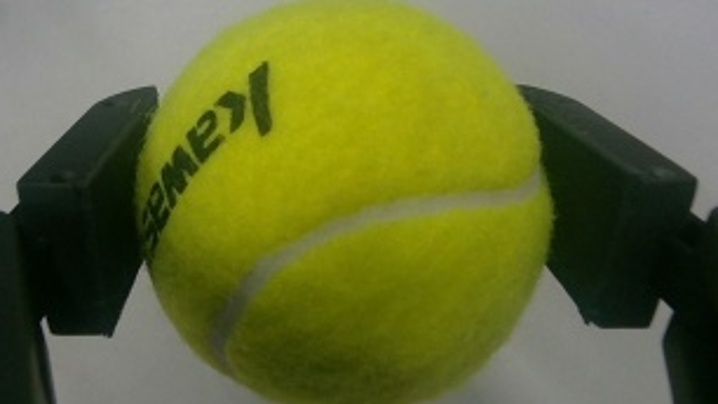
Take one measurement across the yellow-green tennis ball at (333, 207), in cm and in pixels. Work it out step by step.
Physical span: about 5.8 cm
Endpoints: (146, 243), (537, 168)
Apparent span = sqrt((537 - 146)^2 + (243 - 168)^2) = 398 px
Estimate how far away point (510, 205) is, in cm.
6.8
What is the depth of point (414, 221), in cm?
6.2
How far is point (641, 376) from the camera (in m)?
0.150
